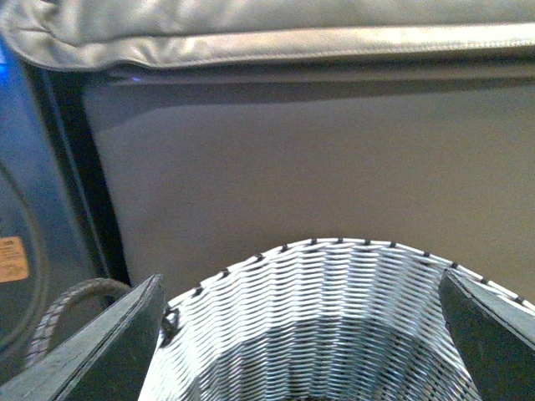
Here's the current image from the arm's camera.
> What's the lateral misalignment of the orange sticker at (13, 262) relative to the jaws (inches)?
11.7 inches to the left.
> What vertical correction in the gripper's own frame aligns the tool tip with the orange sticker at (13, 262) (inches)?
6.9 inches down.
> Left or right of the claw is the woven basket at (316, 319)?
Right.
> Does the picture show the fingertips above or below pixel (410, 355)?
Above.
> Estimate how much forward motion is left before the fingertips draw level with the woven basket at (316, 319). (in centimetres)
22.7 centimetres.
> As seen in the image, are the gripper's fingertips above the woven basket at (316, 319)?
Yes.
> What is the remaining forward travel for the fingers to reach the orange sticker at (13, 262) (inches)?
8.4 inches.
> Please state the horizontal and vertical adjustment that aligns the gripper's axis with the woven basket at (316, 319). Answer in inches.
2.2 inches to the right, then 11.1 inches down.
